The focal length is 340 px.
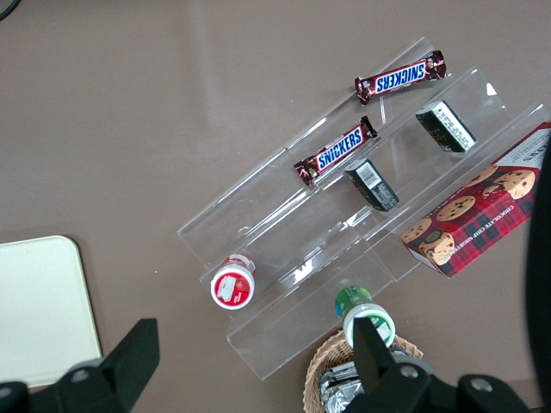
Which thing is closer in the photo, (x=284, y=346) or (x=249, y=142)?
(x=284, y=346)

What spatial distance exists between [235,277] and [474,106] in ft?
1.490

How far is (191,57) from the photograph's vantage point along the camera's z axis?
0.559 m

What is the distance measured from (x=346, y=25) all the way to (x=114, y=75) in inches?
15.17

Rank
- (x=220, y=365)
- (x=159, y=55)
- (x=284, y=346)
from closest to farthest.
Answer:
(x=284, y=346) < (x=159, y=55) < (x=220, y=365)

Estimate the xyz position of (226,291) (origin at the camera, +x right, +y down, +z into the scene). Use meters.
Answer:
(-0.068, 0.110, 0.430)

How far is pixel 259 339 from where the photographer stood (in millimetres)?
505

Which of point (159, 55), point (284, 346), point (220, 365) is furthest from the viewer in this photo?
point (220, 365)

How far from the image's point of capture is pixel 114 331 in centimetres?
59.6

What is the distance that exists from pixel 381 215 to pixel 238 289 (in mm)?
242

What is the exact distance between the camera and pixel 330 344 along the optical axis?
576 millimetres

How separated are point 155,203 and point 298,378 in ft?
1.306

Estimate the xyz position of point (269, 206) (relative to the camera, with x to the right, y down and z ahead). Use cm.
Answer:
(-2.0, 0.5, 57.8)

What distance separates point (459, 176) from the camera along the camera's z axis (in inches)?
21.64

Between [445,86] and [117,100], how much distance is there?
0.533 meters

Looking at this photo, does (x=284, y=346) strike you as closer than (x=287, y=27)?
Yes

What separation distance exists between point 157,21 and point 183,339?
53.4 centimetres

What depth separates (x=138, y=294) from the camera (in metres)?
0.591

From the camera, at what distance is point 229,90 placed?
56.6 cm

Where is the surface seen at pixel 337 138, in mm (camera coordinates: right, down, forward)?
(84, -97, 508)

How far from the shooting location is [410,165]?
1.911ft

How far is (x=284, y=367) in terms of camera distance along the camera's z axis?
1.991ft

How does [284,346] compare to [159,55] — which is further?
[159,55]
